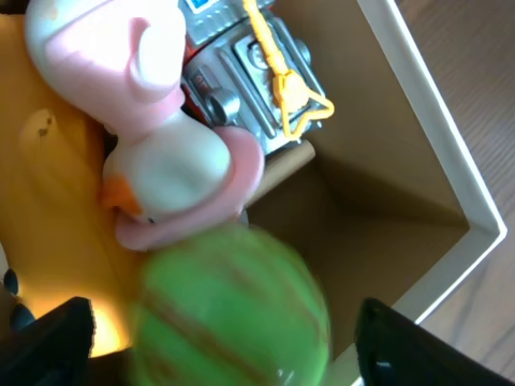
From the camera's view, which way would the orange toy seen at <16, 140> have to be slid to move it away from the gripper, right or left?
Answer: left
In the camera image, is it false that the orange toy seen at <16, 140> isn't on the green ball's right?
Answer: no
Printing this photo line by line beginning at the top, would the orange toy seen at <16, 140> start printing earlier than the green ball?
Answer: yes
